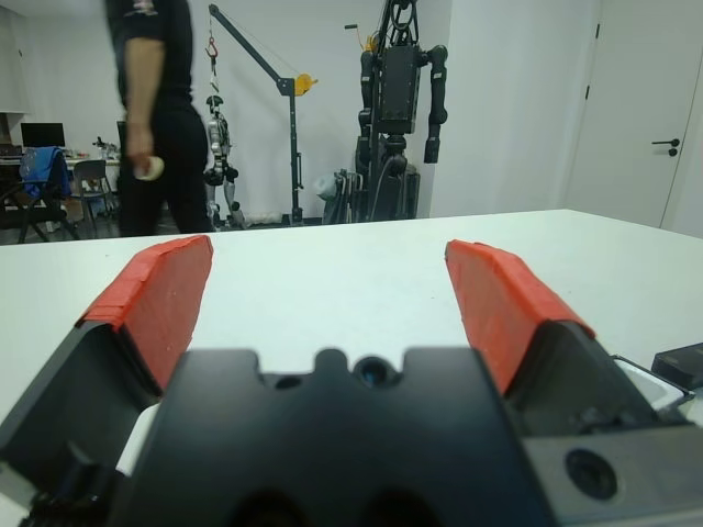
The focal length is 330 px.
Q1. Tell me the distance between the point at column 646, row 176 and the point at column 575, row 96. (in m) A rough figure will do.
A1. 0.9 m

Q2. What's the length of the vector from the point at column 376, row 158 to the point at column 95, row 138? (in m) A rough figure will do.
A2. 3.1 m

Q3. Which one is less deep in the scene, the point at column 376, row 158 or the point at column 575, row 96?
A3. the point at column 376, row 158

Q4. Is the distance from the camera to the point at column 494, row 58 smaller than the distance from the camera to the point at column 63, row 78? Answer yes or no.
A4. yes

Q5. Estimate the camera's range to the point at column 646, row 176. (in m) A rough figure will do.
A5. 2.3 m

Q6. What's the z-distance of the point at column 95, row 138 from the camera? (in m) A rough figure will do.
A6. 3.4 m

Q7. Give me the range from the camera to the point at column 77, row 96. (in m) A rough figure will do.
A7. 3.2 m

